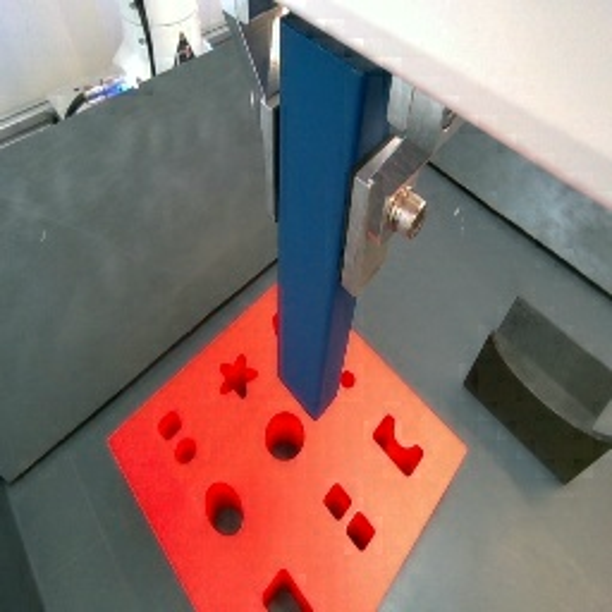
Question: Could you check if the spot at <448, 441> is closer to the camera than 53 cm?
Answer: yes

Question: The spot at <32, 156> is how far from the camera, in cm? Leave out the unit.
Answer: 35.1

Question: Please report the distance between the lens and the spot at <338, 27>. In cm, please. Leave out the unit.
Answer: 8.0

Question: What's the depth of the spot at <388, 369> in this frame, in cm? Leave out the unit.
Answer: 37.2

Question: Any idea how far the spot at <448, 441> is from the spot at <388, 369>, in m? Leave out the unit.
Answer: 0.073

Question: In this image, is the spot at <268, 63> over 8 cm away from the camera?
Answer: yes

